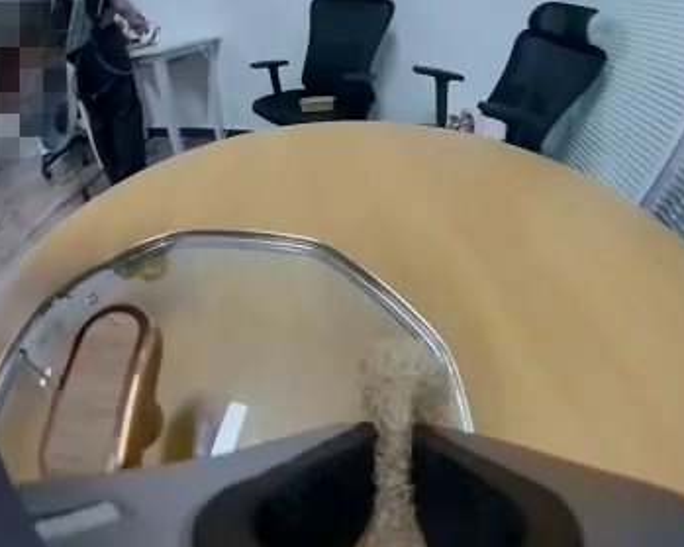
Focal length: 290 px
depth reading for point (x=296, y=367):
17.5 cm.
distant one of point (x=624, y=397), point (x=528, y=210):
Point (x=528, y=210).
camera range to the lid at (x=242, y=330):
19.1 cm.
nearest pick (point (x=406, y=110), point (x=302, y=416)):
Point (x=302, y=416).
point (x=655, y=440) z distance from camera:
12.7 cm.
